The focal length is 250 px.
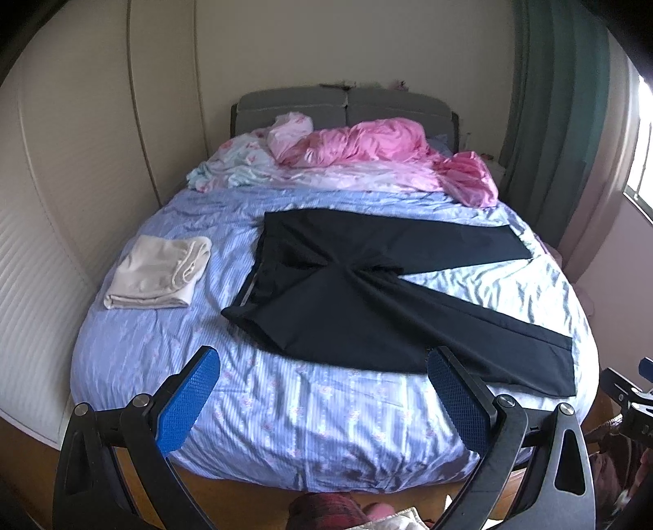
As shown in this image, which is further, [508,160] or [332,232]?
[508,160]

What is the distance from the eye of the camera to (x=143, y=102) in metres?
1.078

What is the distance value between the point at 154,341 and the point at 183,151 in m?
1.931

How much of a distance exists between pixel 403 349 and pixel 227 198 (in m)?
0.841

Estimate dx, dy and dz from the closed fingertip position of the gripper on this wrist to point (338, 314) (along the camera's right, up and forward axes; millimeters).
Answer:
(32, -47, 405)

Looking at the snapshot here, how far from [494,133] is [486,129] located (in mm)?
96

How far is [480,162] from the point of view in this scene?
2.842 ft

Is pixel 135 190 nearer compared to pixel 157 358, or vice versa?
pixel 157 358

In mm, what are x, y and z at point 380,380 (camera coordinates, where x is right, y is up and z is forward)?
(110, -200, 446)

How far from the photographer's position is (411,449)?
373 mm

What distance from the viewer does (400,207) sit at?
2.744 feet

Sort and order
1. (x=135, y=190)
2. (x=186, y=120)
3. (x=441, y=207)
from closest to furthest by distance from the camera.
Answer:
(x=441, y=207)
(x=135, y=190)
(x=186, y=120)

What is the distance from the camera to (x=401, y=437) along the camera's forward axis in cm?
38.2

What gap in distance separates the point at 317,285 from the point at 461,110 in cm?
227.5

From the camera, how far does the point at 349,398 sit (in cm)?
42.6

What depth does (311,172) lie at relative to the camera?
0.938 metres

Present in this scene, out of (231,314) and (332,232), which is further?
(332,232)

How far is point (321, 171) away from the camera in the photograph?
92.2 centimetres

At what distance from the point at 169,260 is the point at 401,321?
62.0 centimetres

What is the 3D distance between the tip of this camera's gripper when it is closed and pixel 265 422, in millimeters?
376

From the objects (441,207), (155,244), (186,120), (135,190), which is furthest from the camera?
(186,120)

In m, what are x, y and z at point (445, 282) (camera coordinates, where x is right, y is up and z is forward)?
(0.325, -0.015, 0.613)

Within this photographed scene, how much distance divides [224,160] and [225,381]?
3.719 ft

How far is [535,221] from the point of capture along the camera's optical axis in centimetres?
144.8

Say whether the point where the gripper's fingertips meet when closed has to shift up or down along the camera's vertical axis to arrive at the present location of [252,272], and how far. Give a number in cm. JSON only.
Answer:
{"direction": "up", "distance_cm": 4.5}

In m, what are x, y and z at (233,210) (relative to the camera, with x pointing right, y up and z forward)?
(-0.310, 0.230, 0.812)

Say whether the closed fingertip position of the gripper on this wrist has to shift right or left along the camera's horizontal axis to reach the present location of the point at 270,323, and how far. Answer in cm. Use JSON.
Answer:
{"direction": "left", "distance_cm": 10.3}
